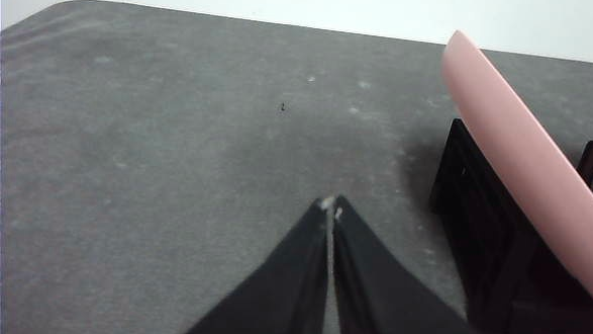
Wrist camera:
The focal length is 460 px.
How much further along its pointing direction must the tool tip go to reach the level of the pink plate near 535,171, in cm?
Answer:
Estimated 7.2 centimeters.
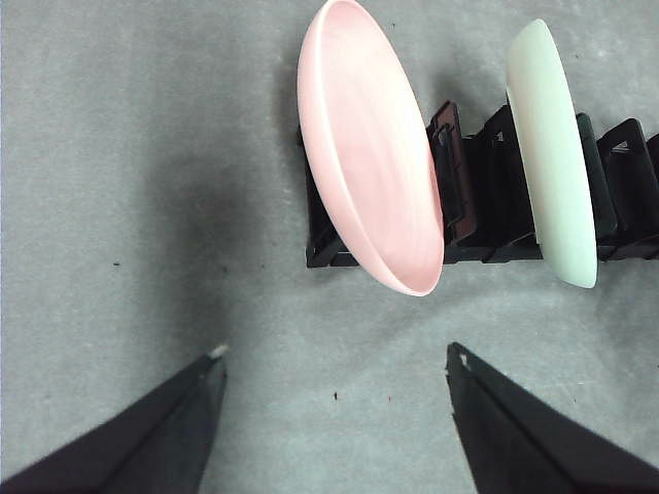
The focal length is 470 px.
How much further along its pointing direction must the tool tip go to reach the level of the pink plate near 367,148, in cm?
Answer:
Estimated 23.0 centimeters.
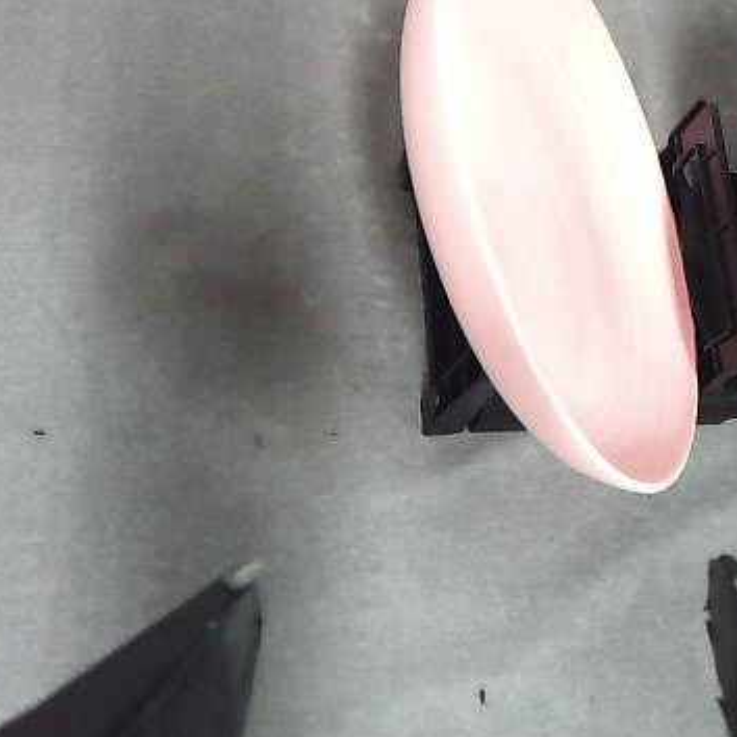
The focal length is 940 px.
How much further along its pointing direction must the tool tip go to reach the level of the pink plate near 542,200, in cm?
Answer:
Estimated 22.5 centimeters.
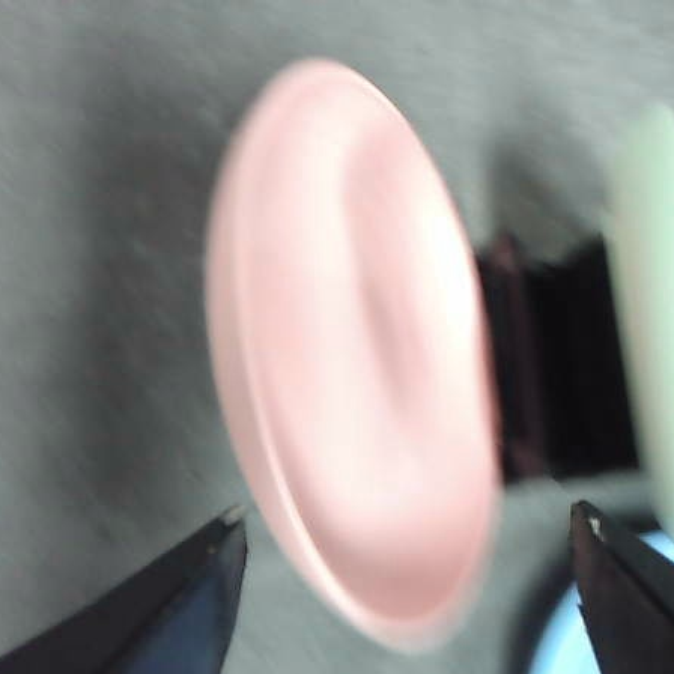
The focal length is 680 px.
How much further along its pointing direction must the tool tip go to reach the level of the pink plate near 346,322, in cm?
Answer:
Estimated 14.6 centimeters.
